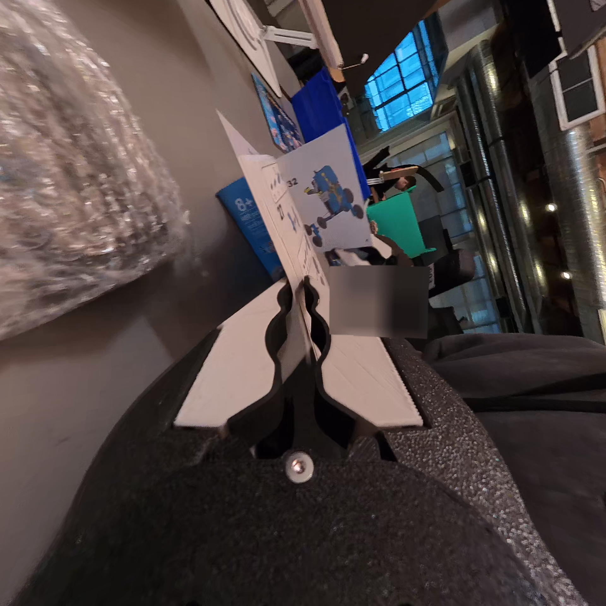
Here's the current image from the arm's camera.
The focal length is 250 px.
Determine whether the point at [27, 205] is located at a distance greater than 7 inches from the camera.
no
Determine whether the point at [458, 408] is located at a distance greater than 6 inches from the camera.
no
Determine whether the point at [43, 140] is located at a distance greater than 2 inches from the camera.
yes
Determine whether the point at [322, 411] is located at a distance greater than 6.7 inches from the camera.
no
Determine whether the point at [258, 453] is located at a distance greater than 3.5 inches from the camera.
yes
